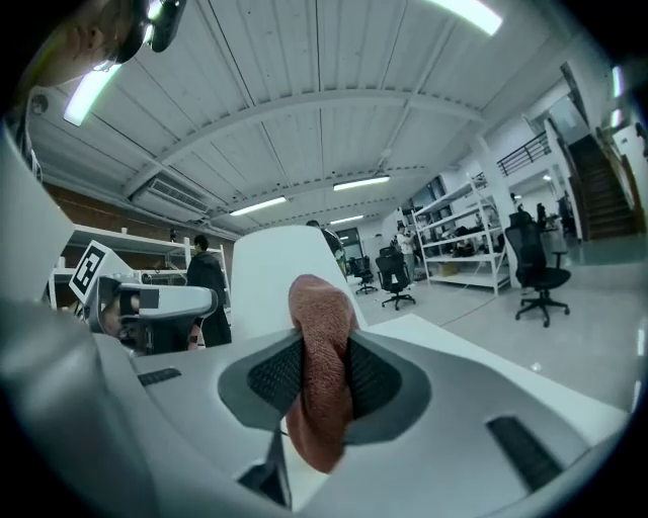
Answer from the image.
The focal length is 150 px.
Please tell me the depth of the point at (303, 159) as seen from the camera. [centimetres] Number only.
243.1

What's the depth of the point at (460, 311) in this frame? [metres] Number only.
1.733

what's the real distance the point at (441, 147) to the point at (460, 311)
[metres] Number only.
3.216

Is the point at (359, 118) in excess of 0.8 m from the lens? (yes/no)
yes

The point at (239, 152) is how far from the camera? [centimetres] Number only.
188.6

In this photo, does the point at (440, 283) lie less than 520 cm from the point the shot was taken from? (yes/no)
yes

